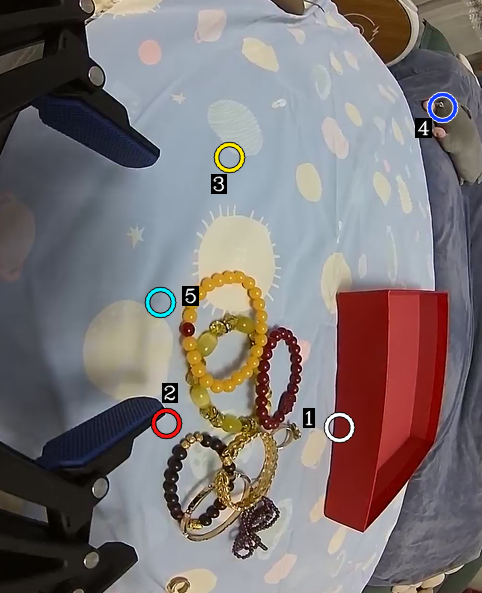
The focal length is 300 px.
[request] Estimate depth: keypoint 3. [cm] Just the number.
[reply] 17.6
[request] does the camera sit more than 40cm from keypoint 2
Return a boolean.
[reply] false
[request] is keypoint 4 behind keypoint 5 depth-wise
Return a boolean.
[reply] true
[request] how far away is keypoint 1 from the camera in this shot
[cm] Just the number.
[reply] 23.7
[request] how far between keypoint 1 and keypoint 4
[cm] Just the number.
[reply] 121.4
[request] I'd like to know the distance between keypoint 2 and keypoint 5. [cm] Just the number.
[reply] 6.6
